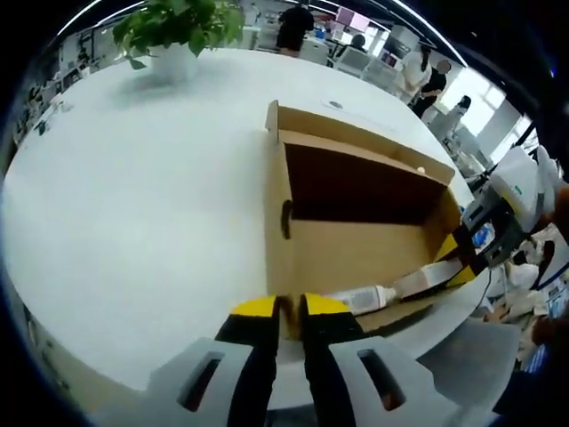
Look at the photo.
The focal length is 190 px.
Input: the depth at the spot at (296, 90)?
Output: Close to 0.450 meters.
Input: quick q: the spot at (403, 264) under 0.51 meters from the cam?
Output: Yes.
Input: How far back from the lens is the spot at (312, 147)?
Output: I'd estimate 0.166 meters.
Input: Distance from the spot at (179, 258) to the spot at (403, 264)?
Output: I get 0.287 meters.
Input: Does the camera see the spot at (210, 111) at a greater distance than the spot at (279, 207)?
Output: Yes.
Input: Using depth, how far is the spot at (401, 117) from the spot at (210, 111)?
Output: Somewhere around 0.758 meters.
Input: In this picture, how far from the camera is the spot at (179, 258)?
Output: Depth: 0.162 meters.
